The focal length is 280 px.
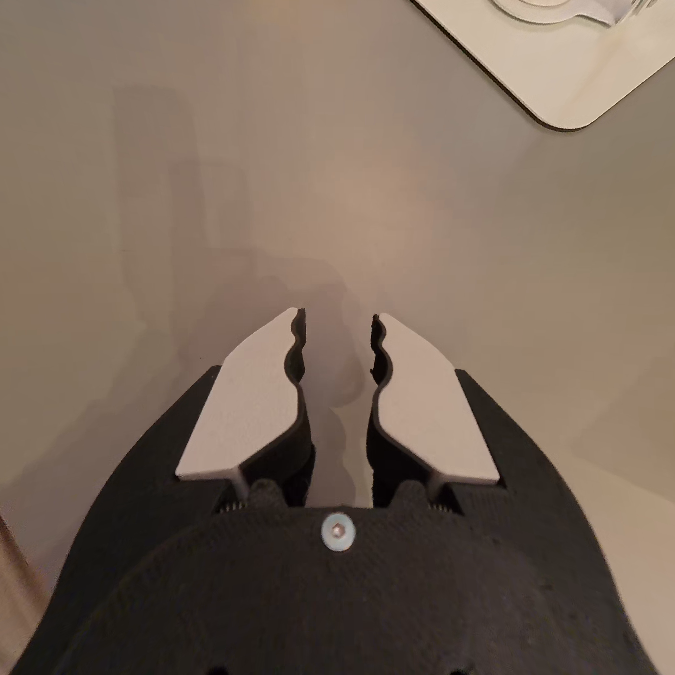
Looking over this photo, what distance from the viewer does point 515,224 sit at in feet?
0.623

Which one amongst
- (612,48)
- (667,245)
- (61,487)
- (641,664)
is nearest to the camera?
(641,664)

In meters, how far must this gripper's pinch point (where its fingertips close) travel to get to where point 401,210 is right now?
0.098

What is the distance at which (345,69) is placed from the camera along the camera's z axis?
207 mm

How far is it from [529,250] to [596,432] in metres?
0.118

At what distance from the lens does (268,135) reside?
0.643 ft

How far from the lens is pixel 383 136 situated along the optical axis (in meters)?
0.199

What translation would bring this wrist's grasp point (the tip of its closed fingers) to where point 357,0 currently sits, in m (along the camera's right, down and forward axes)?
(0.015, -0.249, 0.075)

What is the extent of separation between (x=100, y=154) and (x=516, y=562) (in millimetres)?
284

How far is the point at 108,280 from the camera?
6.89 inches

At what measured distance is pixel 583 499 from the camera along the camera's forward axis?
16.1cm

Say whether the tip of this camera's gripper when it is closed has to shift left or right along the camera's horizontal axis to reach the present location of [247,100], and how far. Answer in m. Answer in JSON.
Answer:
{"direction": "left", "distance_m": 0.064}

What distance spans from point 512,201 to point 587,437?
156 mm

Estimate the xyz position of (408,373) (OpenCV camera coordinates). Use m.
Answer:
(0.022, 0.011, 0.089)

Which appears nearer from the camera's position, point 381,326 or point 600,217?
point 381,326

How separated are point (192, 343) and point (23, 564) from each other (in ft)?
0.455

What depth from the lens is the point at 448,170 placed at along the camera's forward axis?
7.70 inches

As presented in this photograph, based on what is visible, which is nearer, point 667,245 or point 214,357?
point 214,357

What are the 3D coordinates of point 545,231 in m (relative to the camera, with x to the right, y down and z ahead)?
(0.139, -0.071, 0.190)

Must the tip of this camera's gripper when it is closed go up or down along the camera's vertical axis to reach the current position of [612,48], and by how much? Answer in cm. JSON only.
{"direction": "up", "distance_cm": 20.7}

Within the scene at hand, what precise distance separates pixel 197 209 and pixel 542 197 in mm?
233

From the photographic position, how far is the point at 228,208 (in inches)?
7.32

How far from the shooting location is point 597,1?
214 millimetres

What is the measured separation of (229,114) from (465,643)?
0.886ft

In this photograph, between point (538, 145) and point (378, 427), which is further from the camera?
point (538, 145)

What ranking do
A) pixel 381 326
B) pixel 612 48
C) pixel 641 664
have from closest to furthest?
pixel 641 664 → pixel 381 326 → pixel 612 48

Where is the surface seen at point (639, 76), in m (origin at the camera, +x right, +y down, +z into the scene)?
(0.223, -0.193, 0.209)
